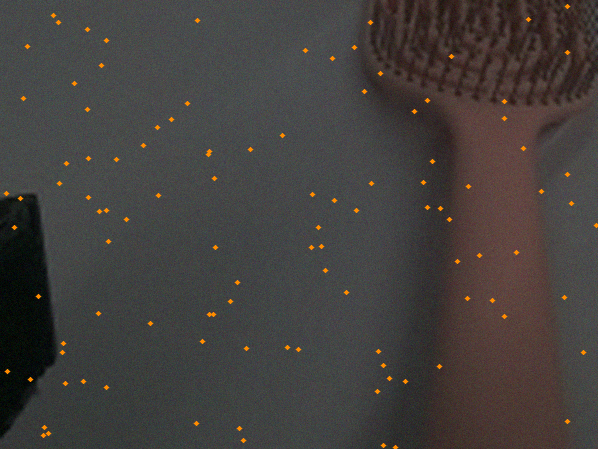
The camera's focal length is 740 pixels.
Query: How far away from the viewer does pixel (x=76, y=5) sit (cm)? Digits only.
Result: 23.8
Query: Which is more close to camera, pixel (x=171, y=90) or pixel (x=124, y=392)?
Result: pixel (x=124, y=392)
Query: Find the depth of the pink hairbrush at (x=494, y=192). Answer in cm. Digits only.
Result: 17.4
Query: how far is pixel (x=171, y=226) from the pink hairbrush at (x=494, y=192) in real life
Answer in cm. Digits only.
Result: 8.2
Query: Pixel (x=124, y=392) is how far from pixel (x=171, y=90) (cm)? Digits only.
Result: 9.1
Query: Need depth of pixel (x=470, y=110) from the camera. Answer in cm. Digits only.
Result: 19.0
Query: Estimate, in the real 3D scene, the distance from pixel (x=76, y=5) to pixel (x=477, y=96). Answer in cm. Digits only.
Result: 13.3
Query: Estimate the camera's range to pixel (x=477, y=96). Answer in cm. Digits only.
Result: 19.2
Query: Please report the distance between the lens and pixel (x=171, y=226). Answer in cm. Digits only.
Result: 19.4
